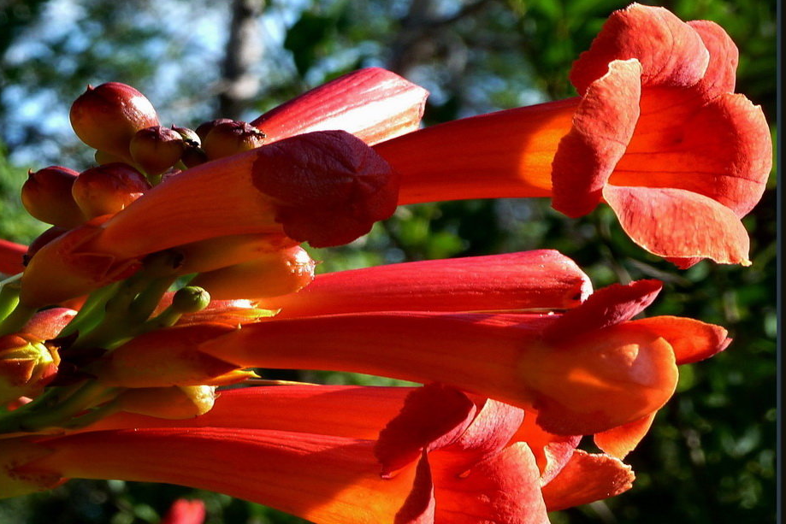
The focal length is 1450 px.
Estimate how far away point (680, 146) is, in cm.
18.5
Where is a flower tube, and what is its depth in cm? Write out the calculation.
Position in the image: (484, 355)
Edges: (109, 355), (723, 346)
Apparent span = sqrt((723 - 109)**2 + (355 - 346)**2) = 614 px
Actual span ~ 7.2 cm
Depth = focal length * actual span / apparent span = 1450 * 7.2 / 614 = 17.0 cm
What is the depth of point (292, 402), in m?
0.19
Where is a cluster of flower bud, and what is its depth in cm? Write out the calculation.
Position in the image: (124, 158)
Edges: (23, 200), (245, 122)
Apparent span = sqrt((245 - 23)**2 + (200 - 122)**2) = 235 px
Actual span ~ 3.1 cm
Depth = focal length * actual span / apparent span = 1450 * 3.1 / 235 = 19.1 cm
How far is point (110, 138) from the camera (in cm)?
19.0
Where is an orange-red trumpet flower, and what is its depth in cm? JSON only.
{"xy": [339, 475], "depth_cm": 18.2}
